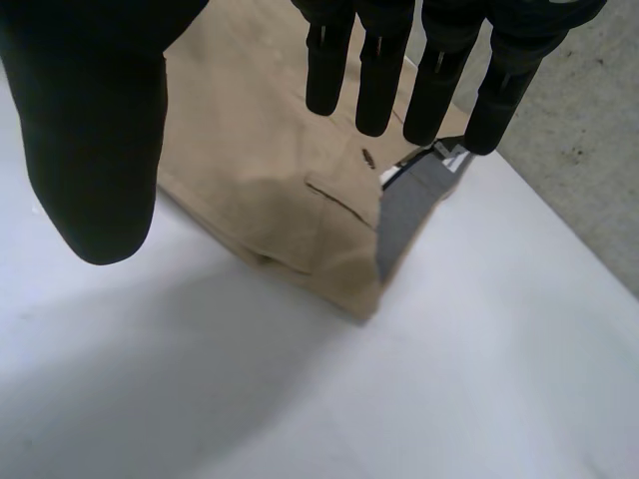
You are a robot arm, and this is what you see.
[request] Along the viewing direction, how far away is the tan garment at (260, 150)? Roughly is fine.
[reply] Close to 10 inches.
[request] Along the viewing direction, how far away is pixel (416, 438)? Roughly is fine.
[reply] Close to 8 inches.
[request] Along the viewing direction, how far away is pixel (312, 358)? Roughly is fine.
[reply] Close to 7 inches.
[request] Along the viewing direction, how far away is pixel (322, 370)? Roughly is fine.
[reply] Close to 7 inches.
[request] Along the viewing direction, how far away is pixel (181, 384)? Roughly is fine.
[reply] Close to 6 inches.
